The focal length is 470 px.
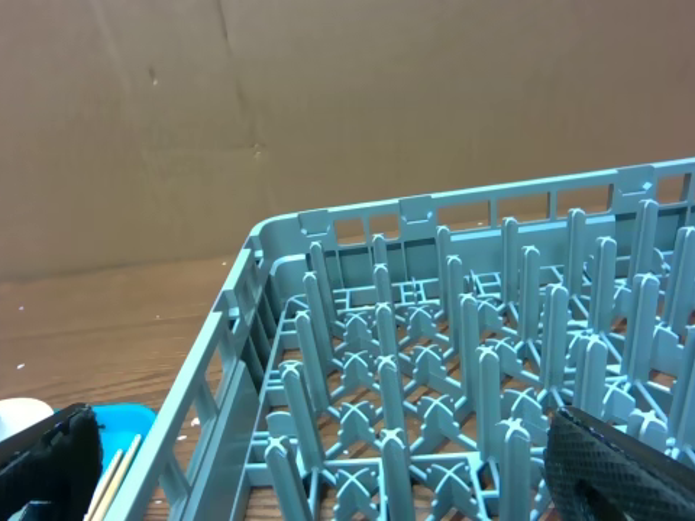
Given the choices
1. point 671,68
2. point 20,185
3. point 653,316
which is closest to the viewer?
point 653,316

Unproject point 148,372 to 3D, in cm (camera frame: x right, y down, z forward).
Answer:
(-18.7, 10.5, 42.9)

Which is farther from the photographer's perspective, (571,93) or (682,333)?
(571,93)

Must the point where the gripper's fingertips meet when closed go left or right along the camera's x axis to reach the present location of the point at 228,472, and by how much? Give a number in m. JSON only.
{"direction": "left", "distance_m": 0.065}

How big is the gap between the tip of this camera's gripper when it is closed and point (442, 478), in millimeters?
201

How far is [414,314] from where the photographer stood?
16.33 inches

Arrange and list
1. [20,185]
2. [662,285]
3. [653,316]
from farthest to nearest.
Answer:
[20,185] → [662,285] → [653,316]

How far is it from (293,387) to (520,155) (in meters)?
0.440

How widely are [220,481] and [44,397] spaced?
261 millimetres

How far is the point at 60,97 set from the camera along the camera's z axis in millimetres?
562

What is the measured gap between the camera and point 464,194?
0.426 meters

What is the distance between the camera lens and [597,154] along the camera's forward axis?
22.67 inches

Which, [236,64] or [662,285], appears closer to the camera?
[662,285]

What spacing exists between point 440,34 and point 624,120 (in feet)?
0.781

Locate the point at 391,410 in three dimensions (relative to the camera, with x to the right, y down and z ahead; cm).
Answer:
(2.5, 8.6, 27.2)

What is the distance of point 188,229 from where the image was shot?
636mm

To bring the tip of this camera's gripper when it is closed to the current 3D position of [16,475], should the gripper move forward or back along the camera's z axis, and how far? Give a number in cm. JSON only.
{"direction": "back", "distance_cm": 2.7}

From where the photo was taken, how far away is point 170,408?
0.228 meters

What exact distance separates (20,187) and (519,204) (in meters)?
0.639

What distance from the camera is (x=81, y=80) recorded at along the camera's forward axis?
552 millimetres

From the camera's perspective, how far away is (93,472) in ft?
0.298

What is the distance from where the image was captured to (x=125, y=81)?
55.2 centimetres

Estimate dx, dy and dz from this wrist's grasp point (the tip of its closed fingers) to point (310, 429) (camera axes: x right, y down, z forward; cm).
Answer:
(-1.7, 6.7, 18.8)

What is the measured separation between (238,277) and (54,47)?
42.2 centimetres

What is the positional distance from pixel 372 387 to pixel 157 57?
451 mm

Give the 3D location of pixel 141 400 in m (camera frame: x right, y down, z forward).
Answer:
(-0.179, 0.121, 0.396)
